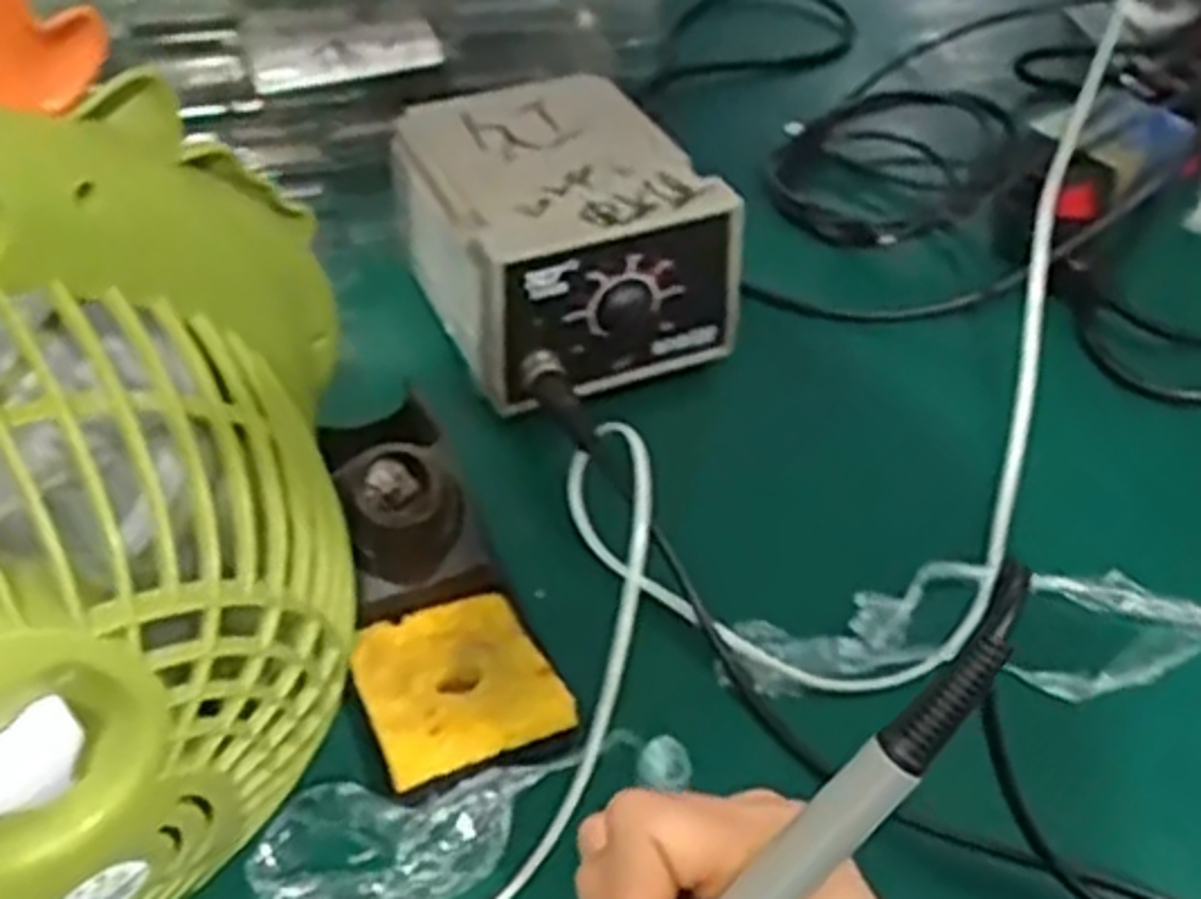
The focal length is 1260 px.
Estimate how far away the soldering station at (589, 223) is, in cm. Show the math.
Edges: (402, 239), (743, 239)
Actual span: about 15.4 cm
Span in the image = 743 - 402 = 341 px
Depth = focal length * actual span / span in the image = 1260 * 15.4 / 341 = 56.9 cm
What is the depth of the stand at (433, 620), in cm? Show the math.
Edges: (409, 392), (544, 757)
Actual span: about 13.8 cm
Span in the image = sqrt((544 - 409)^2 + (757 - 392)^2) = 389 px
Depth = focal length * actual span / span in the image = 1260 * 13.8 / 389 = 44.7 cm
